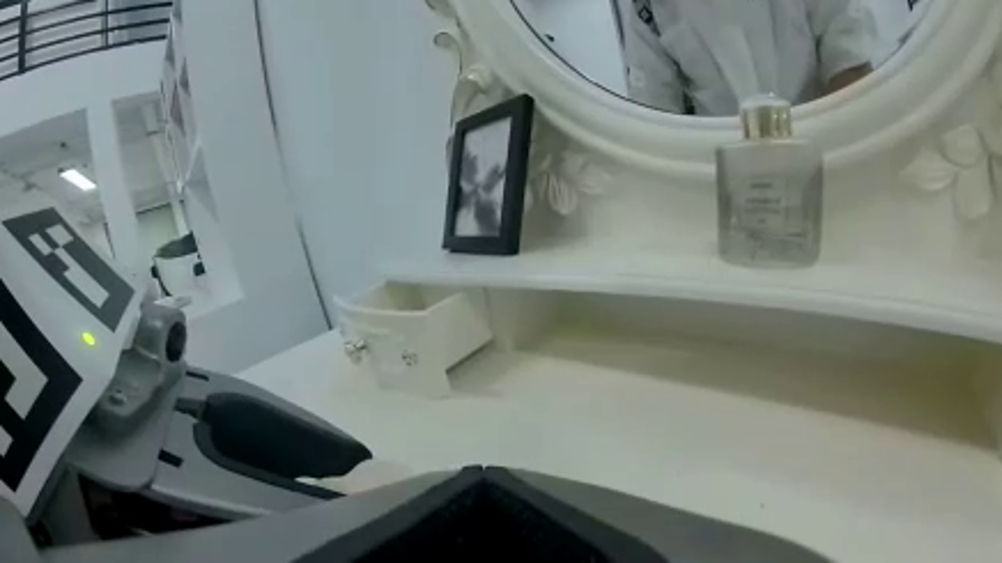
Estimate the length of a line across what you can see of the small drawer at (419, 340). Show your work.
True span: about 13.7 cm
Edge pixels: (340, 332), (481, 347)
Span in the image = sqrt((481 - 340)^2 + (347 - 332)^2) = 142 px
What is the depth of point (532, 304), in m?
0.349
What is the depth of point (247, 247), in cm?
98.9
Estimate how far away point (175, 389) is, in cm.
12.5
